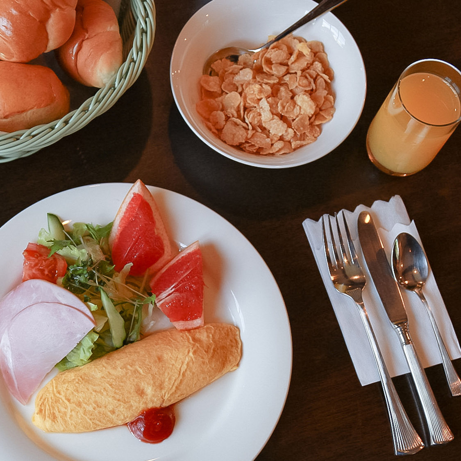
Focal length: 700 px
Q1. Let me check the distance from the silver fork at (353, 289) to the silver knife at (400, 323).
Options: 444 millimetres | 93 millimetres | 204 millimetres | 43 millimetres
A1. 43 millimetres

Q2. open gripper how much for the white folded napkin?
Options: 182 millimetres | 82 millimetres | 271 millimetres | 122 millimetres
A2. 82 millimetres

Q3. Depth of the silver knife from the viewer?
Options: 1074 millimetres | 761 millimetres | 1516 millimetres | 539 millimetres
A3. 539 millimetres

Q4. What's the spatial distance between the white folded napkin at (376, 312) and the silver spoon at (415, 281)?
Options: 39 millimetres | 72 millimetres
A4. 39 millimetres

